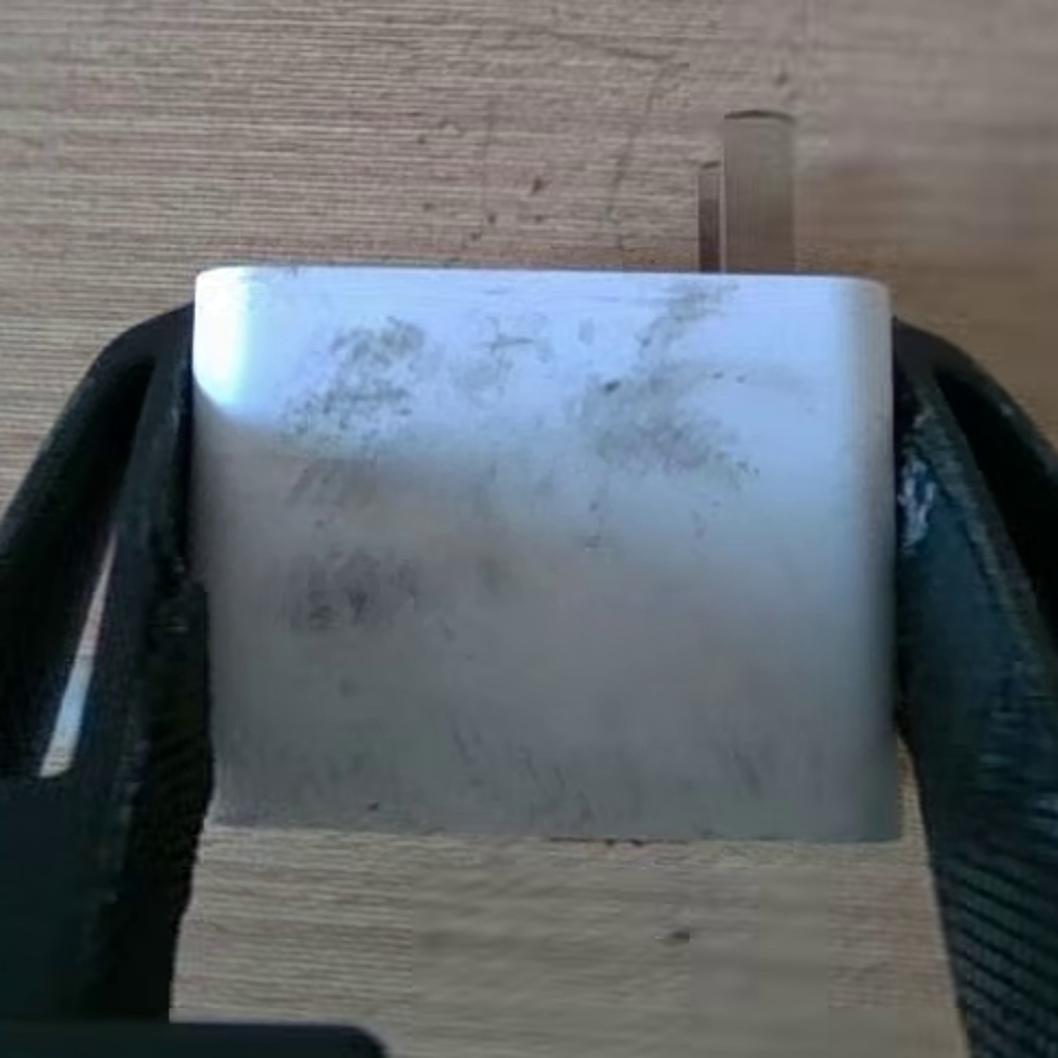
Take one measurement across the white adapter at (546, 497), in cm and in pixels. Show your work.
Actual size ≈ 4.4 cm
Edge pixels: (544, 833), (549, 271)
Size in pixels = √((549 - 544)² + (833 - 271)²) = 562 px
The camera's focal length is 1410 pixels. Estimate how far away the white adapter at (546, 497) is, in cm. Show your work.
Depth = focal length × actual size / size in pixels = 1410 × 4.4 / 562 = 11.0 cm
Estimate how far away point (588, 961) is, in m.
0.136
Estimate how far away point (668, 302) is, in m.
0.109
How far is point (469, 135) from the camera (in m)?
0.152
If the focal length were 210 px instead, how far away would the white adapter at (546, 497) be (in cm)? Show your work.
Depth = focal length × actual size / size in pixels = 210 × 4.4 / 562 = 1.6 cm
